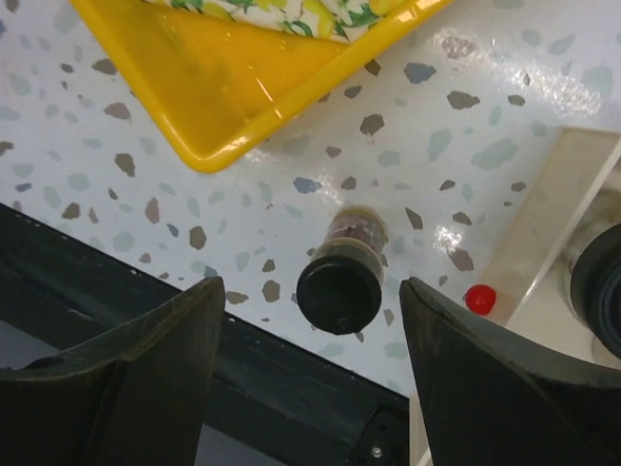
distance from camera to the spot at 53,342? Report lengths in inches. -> Approximately 14.9 inches.
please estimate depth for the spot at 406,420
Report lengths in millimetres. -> Close to 328 millimetres.
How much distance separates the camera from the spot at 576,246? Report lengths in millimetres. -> Roughly 191 millimetres.
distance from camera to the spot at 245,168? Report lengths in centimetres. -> 29.8 centimetres or so.
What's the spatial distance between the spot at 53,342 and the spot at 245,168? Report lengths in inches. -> About 9.9 inches.
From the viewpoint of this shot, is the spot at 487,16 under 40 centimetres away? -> yes
